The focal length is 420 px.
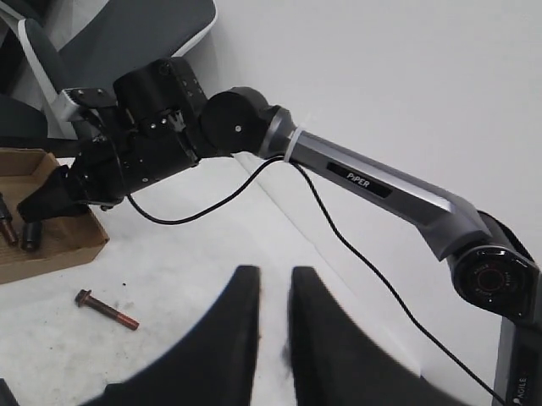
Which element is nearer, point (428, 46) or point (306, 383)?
point (306, 383)

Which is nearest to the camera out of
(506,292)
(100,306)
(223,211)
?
(506,292)

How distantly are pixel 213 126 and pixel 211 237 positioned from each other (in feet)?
1.147

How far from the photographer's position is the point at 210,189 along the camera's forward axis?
0.810 metres

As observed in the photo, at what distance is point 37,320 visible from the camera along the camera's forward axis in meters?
0.413

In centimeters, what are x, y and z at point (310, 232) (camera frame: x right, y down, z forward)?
(8.3, 10.2, 89.7)

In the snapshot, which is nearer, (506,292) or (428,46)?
(506,292)

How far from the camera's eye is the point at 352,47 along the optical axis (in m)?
0.787

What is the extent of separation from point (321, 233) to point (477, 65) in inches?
16.73

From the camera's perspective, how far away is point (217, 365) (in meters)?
0.069

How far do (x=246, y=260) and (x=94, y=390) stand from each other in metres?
0.337

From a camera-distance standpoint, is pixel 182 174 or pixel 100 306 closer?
pixel 100 306

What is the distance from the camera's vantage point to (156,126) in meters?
0.384

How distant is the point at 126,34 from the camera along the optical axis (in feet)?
3.018

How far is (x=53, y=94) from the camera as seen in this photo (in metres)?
0.621

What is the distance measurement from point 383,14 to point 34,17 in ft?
2.972

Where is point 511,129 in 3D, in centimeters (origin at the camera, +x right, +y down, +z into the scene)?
(36.8, -8.5, 65.1)

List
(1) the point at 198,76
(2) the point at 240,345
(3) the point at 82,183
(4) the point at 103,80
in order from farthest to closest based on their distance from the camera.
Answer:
(1) the point at 198,76, (4) the point at 103,80, (3) the point at 82,183, (2) the point at 240,345

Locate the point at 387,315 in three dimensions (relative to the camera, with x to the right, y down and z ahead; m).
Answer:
(0.226, 0.256, 0.821)

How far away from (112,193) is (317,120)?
0.520 metres

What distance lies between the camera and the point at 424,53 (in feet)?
2.328

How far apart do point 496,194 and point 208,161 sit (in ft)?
1.790

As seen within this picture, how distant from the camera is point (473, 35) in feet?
2.180
